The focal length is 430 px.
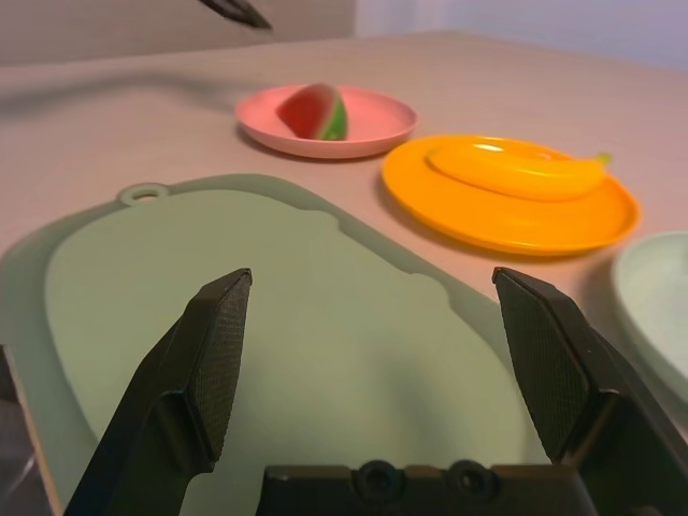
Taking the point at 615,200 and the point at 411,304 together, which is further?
the point at 615,200

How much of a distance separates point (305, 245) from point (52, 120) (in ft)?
1.11

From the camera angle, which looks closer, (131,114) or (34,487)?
(34,487)

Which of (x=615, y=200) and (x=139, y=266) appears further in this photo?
(x=615, y=200)

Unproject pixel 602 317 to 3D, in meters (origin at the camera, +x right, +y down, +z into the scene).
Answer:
(0.147, 0.033, 0.233)

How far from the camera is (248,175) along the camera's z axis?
349 millimetres

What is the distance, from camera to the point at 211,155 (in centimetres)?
38.4

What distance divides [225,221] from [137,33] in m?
0.79

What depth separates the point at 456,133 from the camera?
453mm

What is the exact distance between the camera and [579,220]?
11.87 inches

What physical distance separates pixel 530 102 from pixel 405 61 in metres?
0.25

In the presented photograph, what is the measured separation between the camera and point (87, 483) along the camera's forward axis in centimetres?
6.3

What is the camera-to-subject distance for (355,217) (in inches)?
11.95

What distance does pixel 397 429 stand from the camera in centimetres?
17.4

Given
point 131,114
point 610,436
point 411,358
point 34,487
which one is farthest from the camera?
point 131,114

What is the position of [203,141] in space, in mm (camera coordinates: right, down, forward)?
(-130, -112, 408)

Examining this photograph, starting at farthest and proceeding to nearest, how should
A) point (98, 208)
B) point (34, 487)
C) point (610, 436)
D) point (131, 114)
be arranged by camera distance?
point (131, 114) → point (98, 208) → point (34, 487) → point (610, 436)

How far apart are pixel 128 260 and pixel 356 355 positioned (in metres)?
0.15

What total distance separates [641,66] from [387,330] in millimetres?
866

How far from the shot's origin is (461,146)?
14.31 inches

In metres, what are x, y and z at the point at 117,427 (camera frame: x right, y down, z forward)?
(-0.037, 0.029, 0.071)

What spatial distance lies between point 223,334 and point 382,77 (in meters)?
0.60

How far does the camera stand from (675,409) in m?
0.19
